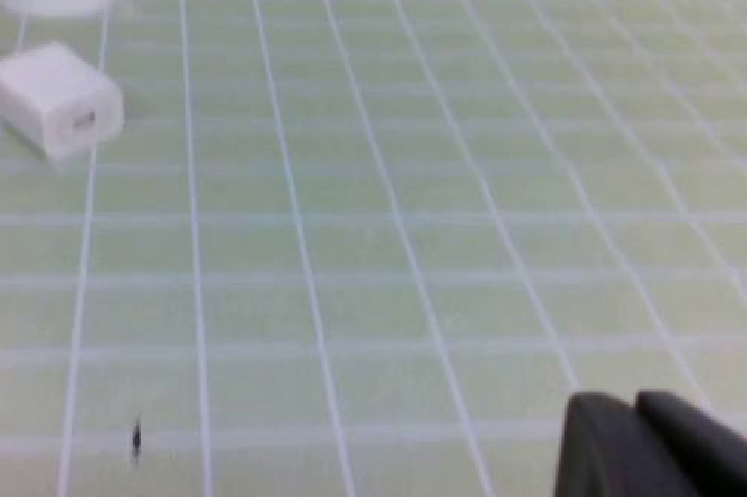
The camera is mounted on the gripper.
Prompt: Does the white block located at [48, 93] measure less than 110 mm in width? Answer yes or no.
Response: Yes.

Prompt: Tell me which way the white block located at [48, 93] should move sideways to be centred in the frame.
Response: right

